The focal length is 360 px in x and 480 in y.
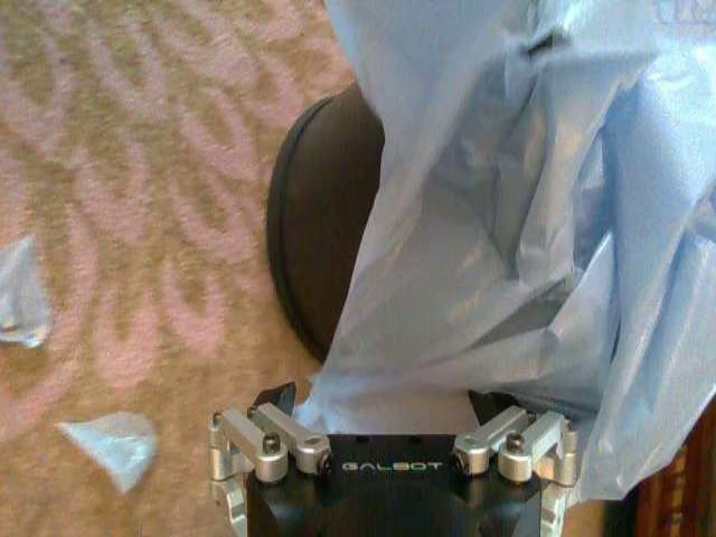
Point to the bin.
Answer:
(319, 225)

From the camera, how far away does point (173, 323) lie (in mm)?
301

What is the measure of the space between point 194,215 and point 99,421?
0.454ft

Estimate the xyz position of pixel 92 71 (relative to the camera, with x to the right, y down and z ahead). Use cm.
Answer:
(-20.3, -11.6, 27.1)

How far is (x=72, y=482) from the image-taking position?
26.3 centimetres

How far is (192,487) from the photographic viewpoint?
30.8cm

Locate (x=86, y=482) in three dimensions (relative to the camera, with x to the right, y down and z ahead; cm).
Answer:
(-20.5, 11.5, 26.8)

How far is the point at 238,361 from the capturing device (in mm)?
330

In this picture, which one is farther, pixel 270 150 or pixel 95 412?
pixel 270 150

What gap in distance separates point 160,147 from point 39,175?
0.079 meters

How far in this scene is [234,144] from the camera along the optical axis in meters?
0.329

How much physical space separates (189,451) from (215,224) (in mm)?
147

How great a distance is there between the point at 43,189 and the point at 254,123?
16.3cm

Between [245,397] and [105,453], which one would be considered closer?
[105,453]

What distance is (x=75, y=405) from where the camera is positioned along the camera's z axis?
26.4cm

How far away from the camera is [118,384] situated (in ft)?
0.915

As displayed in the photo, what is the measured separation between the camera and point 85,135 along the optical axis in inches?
10.55
